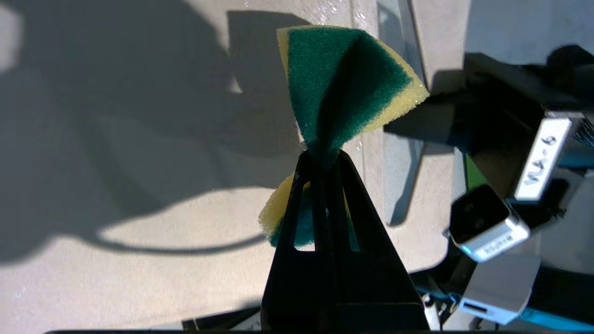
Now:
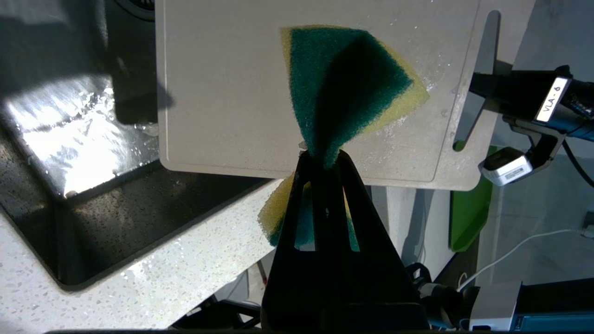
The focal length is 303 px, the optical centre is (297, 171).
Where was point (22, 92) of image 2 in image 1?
out of view
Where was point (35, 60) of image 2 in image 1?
out of view
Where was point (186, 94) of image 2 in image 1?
out of view
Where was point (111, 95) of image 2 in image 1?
out of view
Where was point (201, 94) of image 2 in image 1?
out of view
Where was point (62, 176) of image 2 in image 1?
out of view
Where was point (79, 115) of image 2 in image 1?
out of view
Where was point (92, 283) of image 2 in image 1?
out of view
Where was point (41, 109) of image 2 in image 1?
out of view
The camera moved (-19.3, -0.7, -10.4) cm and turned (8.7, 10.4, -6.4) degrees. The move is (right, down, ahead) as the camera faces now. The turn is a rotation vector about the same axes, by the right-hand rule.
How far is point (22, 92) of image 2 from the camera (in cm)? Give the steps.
Same point in image 1: out of view, so can't triangulate
Estimated depth ≈ 38.3 cm
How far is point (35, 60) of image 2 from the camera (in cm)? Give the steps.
Same point in image 1: out of view, so can't triangulate
Estimated depth ≈ 39.0 cm
